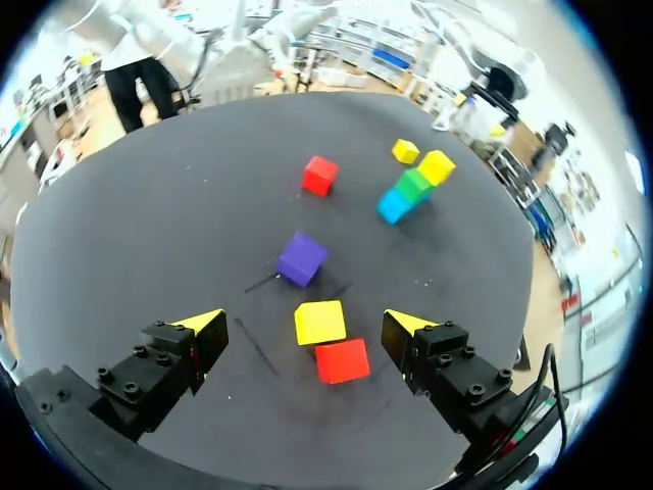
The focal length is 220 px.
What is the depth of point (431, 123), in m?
0.531
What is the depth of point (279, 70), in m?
0.529
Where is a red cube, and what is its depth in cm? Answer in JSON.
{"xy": [343, 361], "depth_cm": 13.3}
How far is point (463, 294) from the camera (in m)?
0.222
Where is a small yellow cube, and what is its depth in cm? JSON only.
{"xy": [404, 150], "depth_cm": 32.4}
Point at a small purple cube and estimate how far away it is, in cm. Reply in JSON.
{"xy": [302, 257], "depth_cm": 17.0}
